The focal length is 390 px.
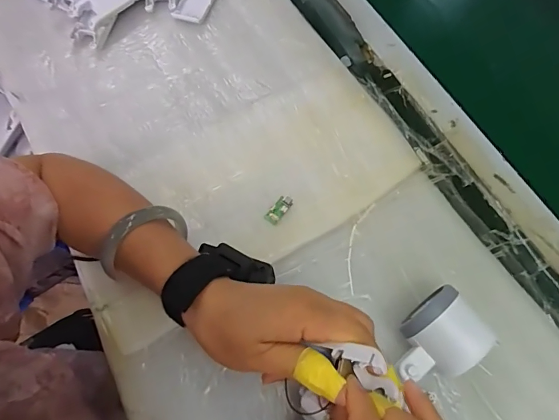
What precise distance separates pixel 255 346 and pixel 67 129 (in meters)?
0.346

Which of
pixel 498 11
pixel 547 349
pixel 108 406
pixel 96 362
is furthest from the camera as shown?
pixel 498 11

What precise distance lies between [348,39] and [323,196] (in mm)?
221

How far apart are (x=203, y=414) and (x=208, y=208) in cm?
18.5

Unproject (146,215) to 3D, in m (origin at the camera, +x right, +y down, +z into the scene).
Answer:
(-0.104, 0.005, 0.305)

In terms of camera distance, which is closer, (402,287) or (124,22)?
(402,287)

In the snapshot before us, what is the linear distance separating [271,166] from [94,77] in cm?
24.5

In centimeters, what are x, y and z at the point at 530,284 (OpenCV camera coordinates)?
(23.8, 7.1, 37.1)

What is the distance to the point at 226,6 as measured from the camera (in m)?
0.508

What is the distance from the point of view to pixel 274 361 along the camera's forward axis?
23.3 cm

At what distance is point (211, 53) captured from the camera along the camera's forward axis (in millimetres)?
478

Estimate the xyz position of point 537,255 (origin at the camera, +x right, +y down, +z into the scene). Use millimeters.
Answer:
(252, 44, 380)

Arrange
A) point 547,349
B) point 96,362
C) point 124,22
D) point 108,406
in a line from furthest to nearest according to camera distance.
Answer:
point 124,22, point 96,362, point 108,406, point 547,349

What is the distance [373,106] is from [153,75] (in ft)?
0.854

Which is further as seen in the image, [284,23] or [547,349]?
[284,23]

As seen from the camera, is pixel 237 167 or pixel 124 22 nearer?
pixel 237 167

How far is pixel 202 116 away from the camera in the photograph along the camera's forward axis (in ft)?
1.451

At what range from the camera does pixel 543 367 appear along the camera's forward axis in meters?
0.340

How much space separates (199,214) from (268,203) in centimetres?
7.0

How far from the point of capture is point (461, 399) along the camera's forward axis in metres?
0.332

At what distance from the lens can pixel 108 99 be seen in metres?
0.449

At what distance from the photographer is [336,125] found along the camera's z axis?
0.423 metres

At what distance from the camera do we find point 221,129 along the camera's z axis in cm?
43.6
